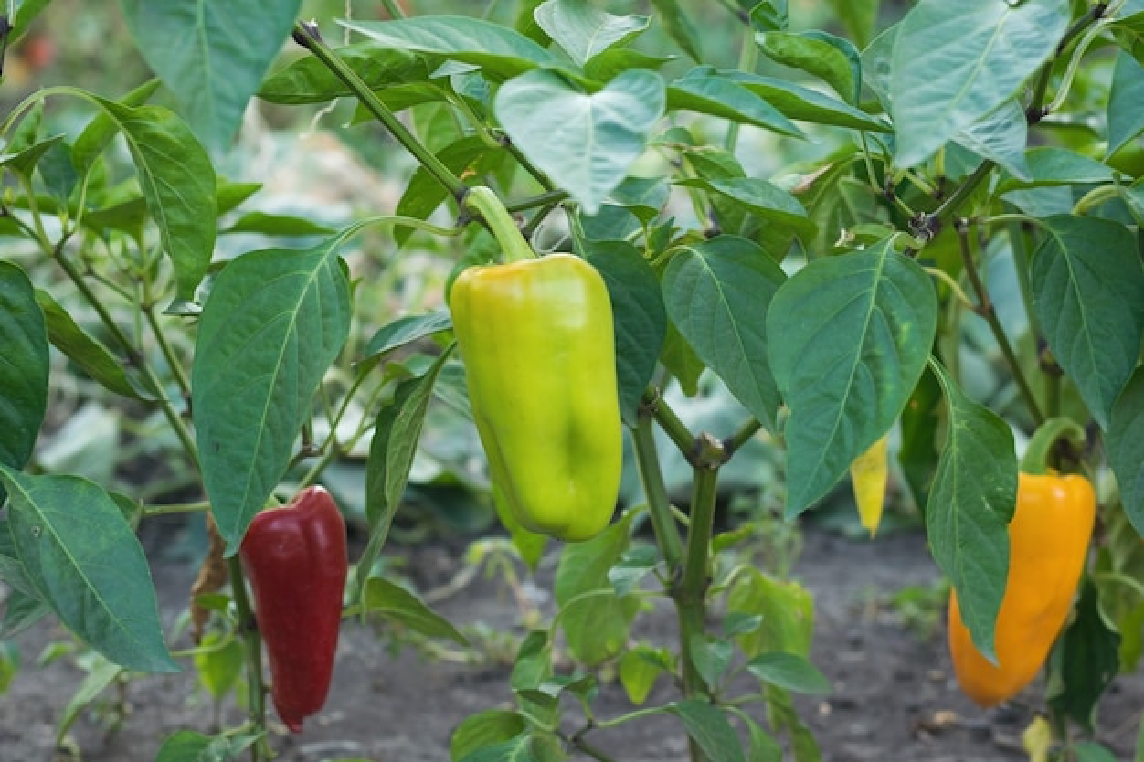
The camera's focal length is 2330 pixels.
Give me the range from the camera to the shaded leaf located at column 262, row 371.
Answer:
Approximately 81.6cm.
What's the z-distance of the orange pepper located at column 1029, row 587 from the camera?
Answer:
That's 105.8cm.
Between the shaded leaf located at column 262, row 371 and the orange pepper located at column 1029, row 587, how far is it?
Answer:
41.0cm
How much greater is the camera distance to the red pepper located at column 298, row 598 than to the pepper stem located at column 497, row 223?
Answer:
Just about 20.0cm.
What distance separates the spot at column 0, row 278 from the camera?
Answer:
It's roughly 85.7cm from the lens.
How far is it from the red pepper located at column 298, row 598 over to the pepper stem located at column 497, row 223?
Answer:
Best guess: 26.8cm.
What's the z-distance of the spot at column 1027, row 613 from the camera?
Answer:
106.9cm, roughly.
Give me the depth of the spot at column 894, row 276.
Answer:
I'd say 82.9cm.
